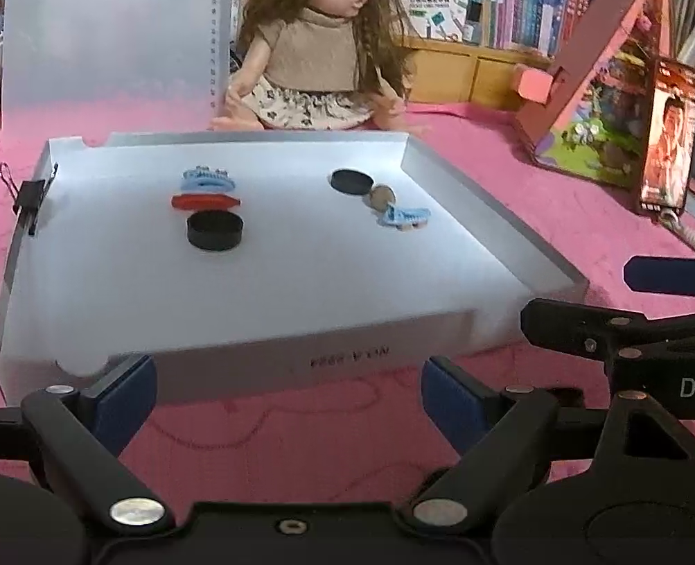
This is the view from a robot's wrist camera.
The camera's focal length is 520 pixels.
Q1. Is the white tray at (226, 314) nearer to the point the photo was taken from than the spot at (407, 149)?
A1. yes

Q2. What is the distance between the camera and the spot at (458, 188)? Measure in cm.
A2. roughly 38.3 centimeters

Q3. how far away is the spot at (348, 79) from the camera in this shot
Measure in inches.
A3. roughly 19.4 inches

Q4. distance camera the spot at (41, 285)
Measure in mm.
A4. roughly 238 millimeters

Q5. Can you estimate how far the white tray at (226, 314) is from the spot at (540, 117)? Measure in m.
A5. roughly 0.436 meters

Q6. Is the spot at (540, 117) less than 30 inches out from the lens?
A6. yes

